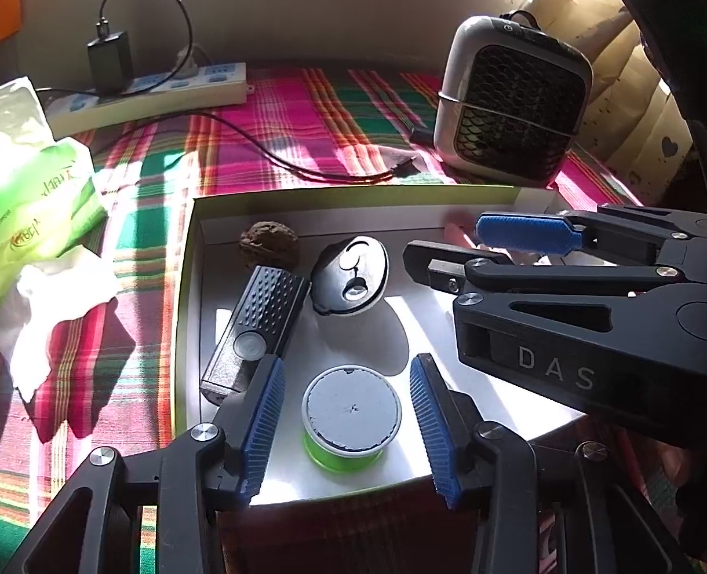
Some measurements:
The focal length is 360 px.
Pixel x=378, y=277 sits 167 mm from the camera.
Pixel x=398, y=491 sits 129 mm from the camera.
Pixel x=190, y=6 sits 339 mm from the camera.
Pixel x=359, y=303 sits 163 mm from the camera.
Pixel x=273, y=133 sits 280 mm from the camera.
